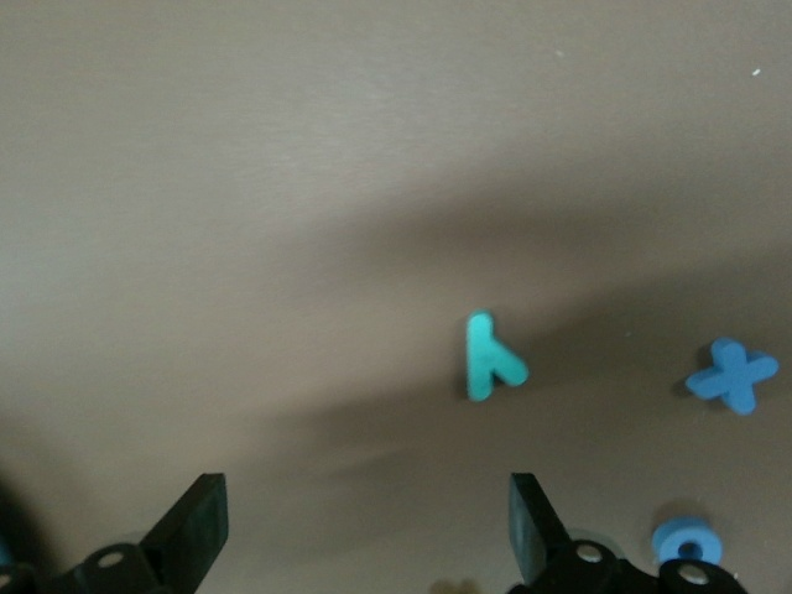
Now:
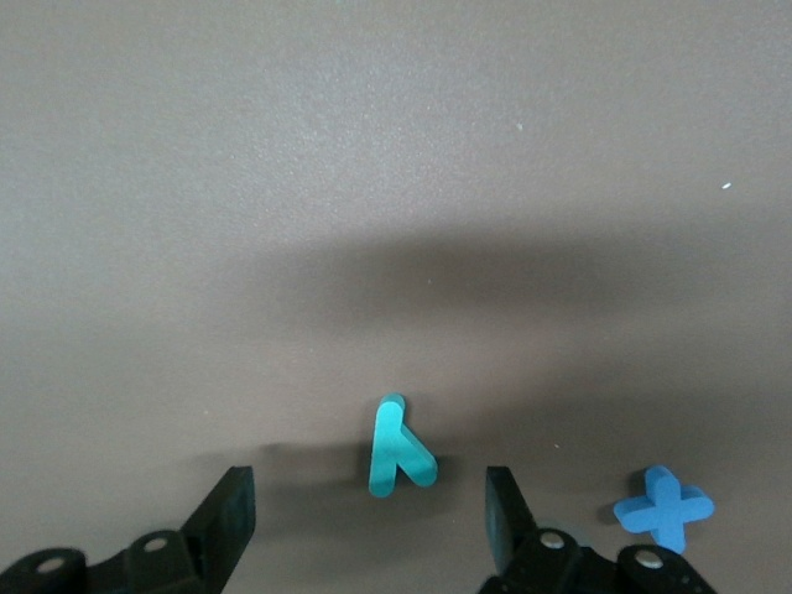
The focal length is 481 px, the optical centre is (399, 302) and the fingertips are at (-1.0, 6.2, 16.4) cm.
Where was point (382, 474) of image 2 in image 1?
[479, 379]
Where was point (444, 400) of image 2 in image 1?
[526, 307]
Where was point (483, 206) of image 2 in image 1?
[535, 130]
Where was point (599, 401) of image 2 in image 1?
[662, 288]
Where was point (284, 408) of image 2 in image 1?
[374, 344]
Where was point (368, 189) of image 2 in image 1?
[432, 135]
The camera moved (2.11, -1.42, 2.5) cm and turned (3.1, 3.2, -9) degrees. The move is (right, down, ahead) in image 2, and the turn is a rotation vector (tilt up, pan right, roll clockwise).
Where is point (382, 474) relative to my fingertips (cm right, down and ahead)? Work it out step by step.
Match in image 1: (479, 379)
Lens distortion: small
With the camera's turn undone = (479, 379) rotated by (-3.1, -3.2, 9) degrees = (437, 415)
Shift in y = 415 - 474 = -59 px
Pixels from centre = 415 - 302 = 113 px
Depth = (focal length × move down - pixels from centre × move ahead) / shift = (481 × (-1.42) - 113 × 2.5) / (-59) = (-683.02 - 282.5) / (-59) = -965.52 / (-59) = 16.4 cm
Right of the camera = (x - centre x) × depth / focal length = (382 - 399) × 16.4 / 481 = -0.6 cm
Down from the camera = (y - centre y) × depth / focal length = (474 - 302) × 16.4 / 481 = 5.9 cm
From the fingertips = (right, down, depth) - fingertips = (-0.6, 5.9, 16.4) - (-1.0, 6.2, 16.4) = (0.4, -0.3, 0.0) cm
Would the fingertips close on that exact spot? yes
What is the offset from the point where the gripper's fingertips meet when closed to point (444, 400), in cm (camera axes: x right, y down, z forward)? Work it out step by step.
Match in image 1: (526, 307)
Lens distortion: small
With the camera's turn undone = (526, 307) rotated by (-3.1, -3.2, 9) degrees = (494, 350)
Shift in x = 494 - 444 = 50 px
Pixels from centre = 494 - 399 = 95 px
Depth = (focal length × move right - pixels from centre × move ahead) / shift = (481 × 2.11 - 95 × 2.5) / 50 = (1014.91 - 237.5) / 50 = 777.41 / 50 = 15.5 cm
Right of the camera = (x - centre x) × depth / focal length = (444 - 399) × 15.5 / 481 = 1.5 cm
Down from the camera = (y - centre y) × depth / focal length = (400 - 302) × 15.5 / 481 = 3.2 cm
From the fingertips = (right, down, depth) - fingertips = (1.5, 3.2, 15.5) - (-1.0, 6.2, 16.4) = (2.5, -3.0, -0.9) cm
Would the fingertips close on that exact spot? no
